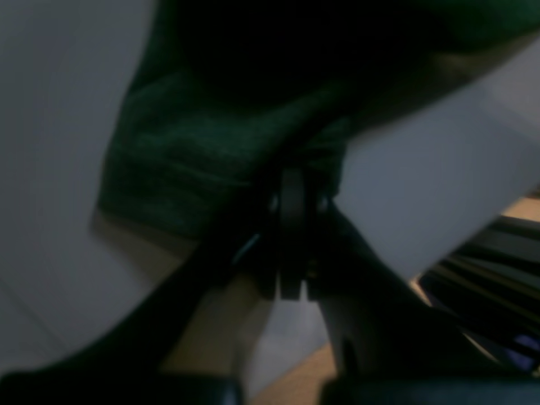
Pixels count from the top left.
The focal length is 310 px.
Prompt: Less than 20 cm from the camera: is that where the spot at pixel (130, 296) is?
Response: Yes

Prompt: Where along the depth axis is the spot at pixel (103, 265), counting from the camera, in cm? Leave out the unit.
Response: 10.7

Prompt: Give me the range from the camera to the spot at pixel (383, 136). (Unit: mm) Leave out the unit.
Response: 104

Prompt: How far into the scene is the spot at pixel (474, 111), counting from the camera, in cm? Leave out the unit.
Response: 10.4

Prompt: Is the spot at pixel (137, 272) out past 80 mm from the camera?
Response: Yes

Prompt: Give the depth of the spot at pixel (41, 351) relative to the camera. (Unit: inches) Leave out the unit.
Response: 4.4

